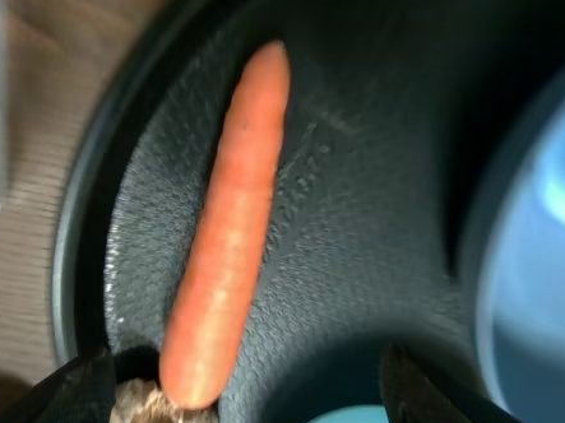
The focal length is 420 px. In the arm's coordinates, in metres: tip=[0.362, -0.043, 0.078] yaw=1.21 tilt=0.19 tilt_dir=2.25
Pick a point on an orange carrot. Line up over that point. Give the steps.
Orange carrot: at (216, 291)
Going straight down, the gripper lands at: (230, 265)
Gap right in the image ≈ -0.006 m
Gap up in the image ≈ -0.010 m
Image right, in the arm's axes = (cos(yaw), sin(yaw)) = (cos(1.21), sin(1.21)) = (0.353, 0.936)
Image up, in the arm's axes = (-sin(yaw), cos(yaw)) = (-0.936, 0.353)
Move = gap right · image right + gap up · image up = -0.006 · (0.353, 0.936) + (-0.010) · (-0.936, 0.353) = (0.007, -0.009) m
Goal = tip + move = (0.362, -0.043) + (0.007, -0.009) = (0.369, -0.052) m
Length of the move = √(0.007² + (-0.009)²) = 0.011 m
Lined up before moving (within 0.02 m)? 0.011 < 0.02, so yes
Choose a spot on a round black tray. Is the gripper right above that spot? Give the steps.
Round black tray: at (422, 64)
Going straight down, the gripper lands at: (230, 265)
Gap right in the image ≈ 0.074 m
Gap up in the image ≈ 0.073 m
Image right, in the arm's axes = (cos(yaw), sin(yaw)) = (cos(1.21), sin(1.21)) = (0.353, 0.936)
Image up, in the arm's axes = (-sin(yaw), cos(yaw)) = (-0.936, 0.353)
Move = gap right · image right + gap up · image up = 0.074 · (0.353, 0.936) + 0.073 · (-0.936, 0.353) = (-0.042, 0.095) m
Goal = tip + move = (0.362, -0.043) + (-0.042, 0.095) = (0.320, 0.052) m
Length of the move = √((-0.042)² + 0.095²) = 0.104 m
Lined up (within 0.02 m)? 0.104 ≥ 0.02, so no
